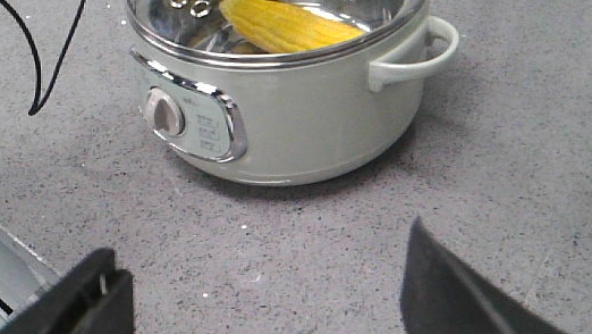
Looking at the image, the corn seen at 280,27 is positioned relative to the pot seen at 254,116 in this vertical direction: up.
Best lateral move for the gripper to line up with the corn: right.
